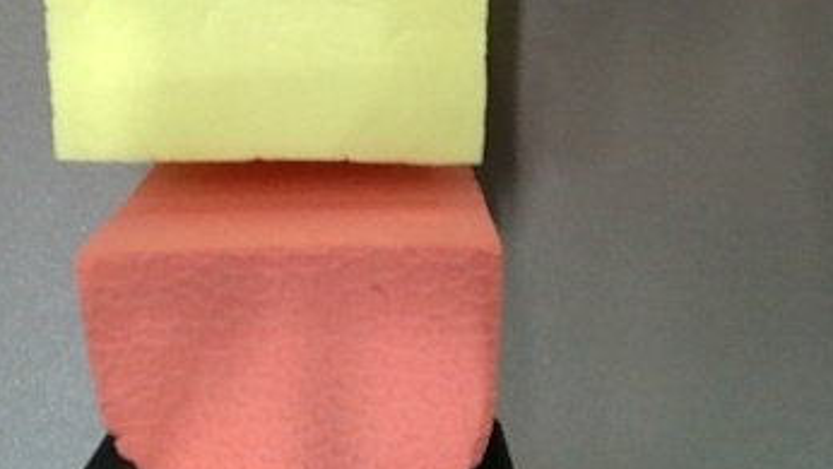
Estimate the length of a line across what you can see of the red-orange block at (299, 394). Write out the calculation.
Physical size ≈ 5.6 cm
Edges: (98, 396), (495, 393)
Apparent size = sqrt((495 - 98)^2 + (396 - 393)^2) = 397 px
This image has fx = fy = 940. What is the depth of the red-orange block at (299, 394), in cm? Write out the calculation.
Depth = focal length * physical size / apparent size = 940 * 5.6 / 397 = 13.3 cm
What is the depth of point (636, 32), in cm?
19.7
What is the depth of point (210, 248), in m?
0.127
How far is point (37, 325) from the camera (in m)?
0.202
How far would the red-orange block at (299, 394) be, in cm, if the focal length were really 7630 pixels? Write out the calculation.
Depth = focal length * physical size / apparent size = 7630 * 5.6 / 397 = 107.6 cm
